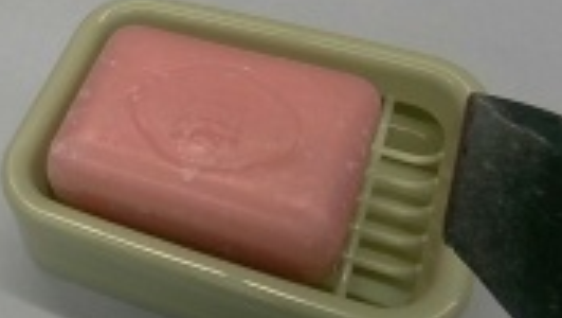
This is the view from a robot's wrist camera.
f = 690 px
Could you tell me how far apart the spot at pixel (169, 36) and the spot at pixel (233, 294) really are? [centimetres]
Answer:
It comes to 7.1 centimeters.
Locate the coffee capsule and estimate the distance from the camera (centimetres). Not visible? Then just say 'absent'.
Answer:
absent
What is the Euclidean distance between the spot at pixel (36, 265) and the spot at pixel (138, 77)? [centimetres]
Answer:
Close to 6.6 centimeters.
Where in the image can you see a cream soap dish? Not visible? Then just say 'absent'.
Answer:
(220, 284)
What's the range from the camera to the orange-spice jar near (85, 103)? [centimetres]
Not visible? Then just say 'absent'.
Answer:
absent
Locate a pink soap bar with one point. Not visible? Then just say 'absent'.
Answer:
(217, 144)
